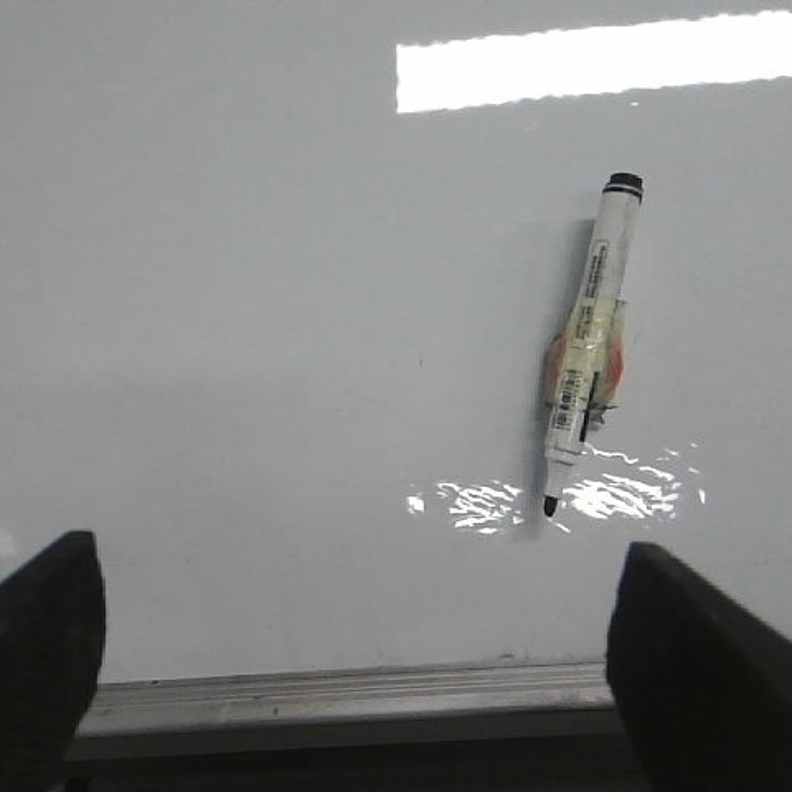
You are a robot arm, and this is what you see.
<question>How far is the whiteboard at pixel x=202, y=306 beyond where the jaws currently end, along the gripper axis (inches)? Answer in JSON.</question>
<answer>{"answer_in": 9.0}</answer>
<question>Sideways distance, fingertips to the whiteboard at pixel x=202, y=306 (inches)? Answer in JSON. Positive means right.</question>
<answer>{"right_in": -2.5}</answer>
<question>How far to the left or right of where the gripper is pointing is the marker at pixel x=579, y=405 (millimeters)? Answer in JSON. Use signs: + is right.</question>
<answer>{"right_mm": 86}</answer>
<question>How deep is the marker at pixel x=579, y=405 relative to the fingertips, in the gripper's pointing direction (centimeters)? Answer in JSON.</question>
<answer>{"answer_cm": 18.7}</answer>
